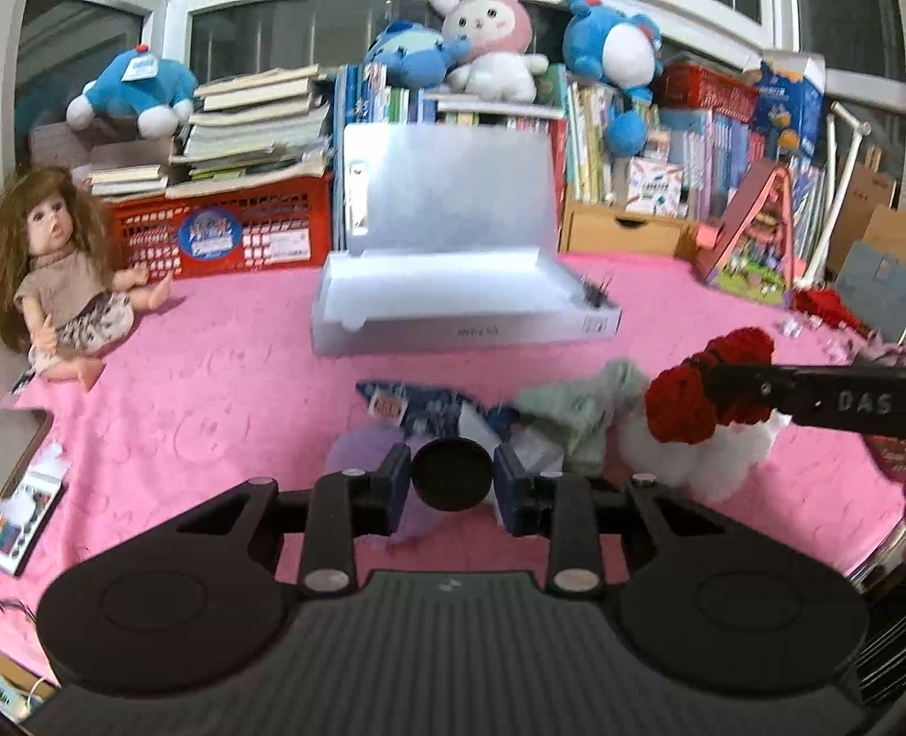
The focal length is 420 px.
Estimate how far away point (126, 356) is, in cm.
34.3
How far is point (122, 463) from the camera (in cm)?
22.3
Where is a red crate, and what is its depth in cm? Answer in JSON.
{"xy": [227, 232], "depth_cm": 53.5}
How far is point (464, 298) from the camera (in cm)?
48.6
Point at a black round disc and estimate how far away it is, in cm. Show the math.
Pixel: (452, 474)
Opposite edges: (452, 437), (452, 512)
Span in pixels = 512 - 437 = 75 px
True span: about 2.7 cm
Distance from the camera = focal length * true span / span in pixels = 420 * 2.7 / 75 = 15.1 cm
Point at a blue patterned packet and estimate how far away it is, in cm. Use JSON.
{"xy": [419, 405], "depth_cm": 23.3}
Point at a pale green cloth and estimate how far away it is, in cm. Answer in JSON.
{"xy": [582, 419], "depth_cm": 22.6}
